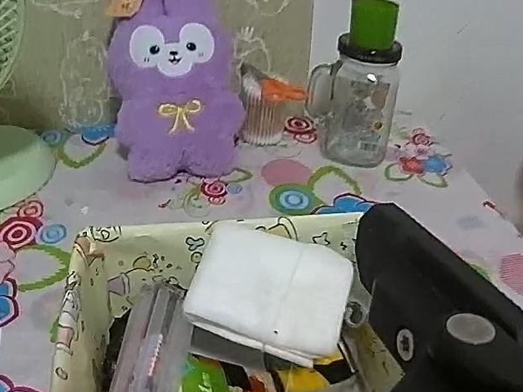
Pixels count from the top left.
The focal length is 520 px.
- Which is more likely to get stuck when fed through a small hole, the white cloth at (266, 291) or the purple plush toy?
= the purple plush toy
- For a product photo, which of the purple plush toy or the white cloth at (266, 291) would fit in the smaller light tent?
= the white cloth
